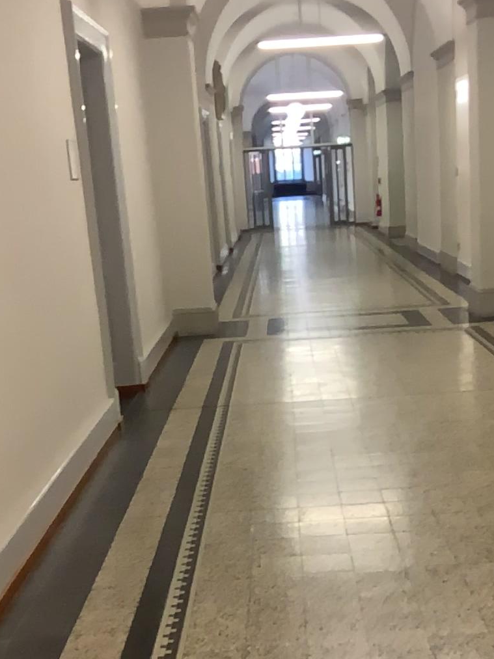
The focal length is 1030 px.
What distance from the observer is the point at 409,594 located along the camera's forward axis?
360cm

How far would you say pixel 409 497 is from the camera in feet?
15.3

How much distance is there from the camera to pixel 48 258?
5079mm

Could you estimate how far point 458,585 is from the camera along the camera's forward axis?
3.66m

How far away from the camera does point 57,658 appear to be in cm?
331

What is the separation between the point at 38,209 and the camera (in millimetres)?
4980

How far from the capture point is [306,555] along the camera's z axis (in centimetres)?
405

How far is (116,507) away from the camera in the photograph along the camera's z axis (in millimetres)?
4843
